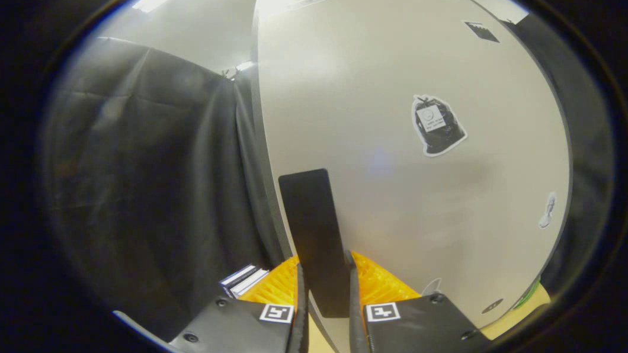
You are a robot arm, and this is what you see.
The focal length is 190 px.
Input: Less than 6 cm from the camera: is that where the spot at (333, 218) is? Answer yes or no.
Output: no
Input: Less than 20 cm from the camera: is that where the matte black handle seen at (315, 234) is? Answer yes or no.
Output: yes
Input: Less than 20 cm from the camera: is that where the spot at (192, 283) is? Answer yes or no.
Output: no
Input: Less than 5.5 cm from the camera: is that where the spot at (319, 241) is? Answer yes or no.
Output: no
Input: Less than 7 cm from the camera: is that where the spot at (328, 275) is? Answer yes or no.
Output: no
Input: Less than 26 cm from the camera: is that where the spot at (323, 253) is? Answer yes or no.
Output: yes
